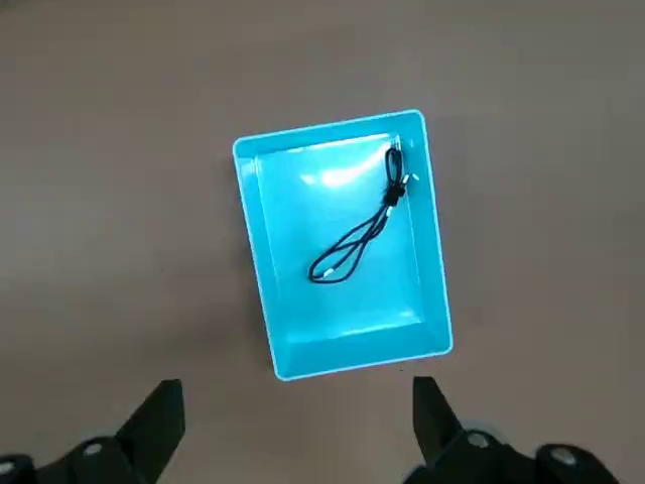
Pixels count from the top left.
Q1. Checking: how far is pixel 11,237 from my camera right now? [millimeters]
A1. 594

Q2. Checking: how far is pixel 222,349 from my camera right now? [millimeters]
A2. 620

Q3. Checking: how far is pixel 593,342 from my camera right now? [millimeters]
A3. 629

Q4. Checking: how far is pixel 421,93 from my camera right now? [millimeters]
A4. 579

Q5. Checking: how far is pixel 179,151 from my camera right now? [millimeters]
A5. 583

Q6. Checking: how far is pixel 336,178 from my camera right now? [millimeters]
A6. 592

